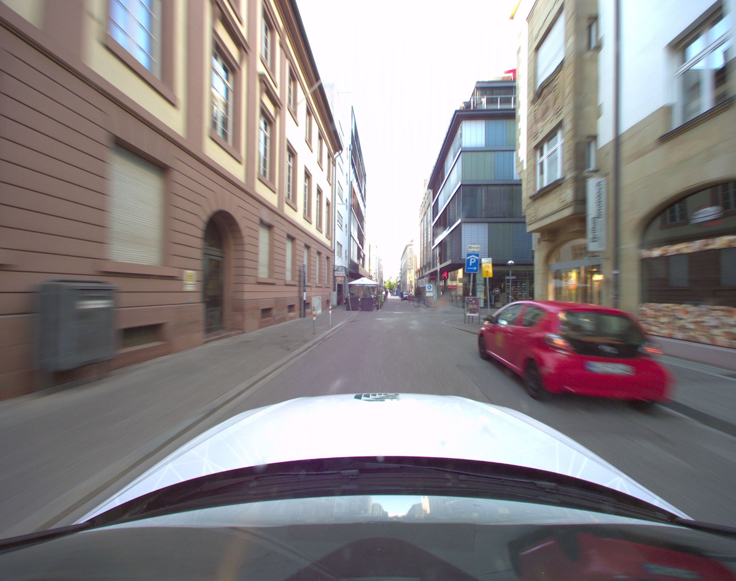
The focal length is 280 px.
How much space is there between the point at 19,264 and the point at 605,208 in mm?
12616

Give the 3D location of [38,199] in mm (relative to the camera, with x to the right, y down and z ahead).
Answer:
(-4544, -1208, 3742)

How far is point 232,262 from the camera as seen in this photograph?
9.08m

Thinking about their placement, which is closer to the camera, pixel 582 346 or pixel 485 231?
pixel 582 346

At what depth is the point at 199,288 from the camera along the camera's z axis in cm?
692

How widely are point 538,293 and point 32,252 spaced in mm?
14479

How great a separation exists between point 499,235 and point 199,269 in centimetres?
2311

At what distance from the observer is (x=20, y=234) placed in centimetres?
356

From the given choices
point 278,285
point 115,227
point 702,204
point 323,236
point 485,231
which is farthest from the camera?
point 485,231

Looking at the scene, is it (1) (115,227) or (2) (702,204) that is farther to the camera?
(2) (702,204)

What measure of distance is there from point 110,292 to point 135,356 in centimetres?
167

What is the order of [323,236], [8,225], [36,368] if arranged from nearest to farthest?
[8,225] < [36,368] < [323,236]

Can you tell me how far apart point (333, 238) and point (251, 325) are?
15.0 m

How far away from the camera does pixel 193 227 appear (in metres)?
6.68

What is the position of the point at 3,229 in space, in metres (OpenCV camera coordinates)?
(-4.57, -0.72, 3.40)

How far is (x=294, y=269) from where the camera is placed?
1415 centimetres

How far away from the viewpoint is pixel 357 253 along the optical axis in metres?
38.5

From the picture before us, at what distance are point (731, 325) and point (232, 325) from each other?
1226cm

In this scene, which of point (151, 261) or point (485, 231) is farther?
point (485, 231)

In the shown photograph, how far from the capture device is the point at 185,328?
20.9ft

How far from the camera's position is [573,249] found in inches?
499

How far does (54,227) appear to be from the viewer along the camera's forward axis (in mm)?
3932

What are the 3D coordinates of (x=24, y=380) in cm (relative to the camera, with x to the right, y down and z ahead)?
(-453, 117, 358)
